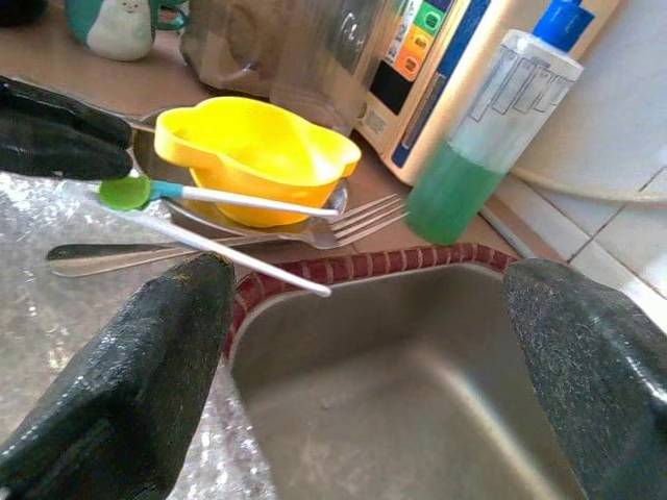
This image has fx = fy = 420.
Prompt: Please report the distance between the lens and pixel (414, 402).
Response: Roughly 435mm from the viewpoint.

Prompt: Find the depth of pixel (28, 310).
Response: Maybe 183mm.

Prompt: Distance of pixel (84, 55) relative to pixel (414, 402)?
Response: approx 473mm

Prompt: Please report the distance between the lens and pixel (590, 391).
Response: The depth is 69mm.

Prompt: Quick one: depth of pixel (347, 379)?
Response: I'd say 412mm.

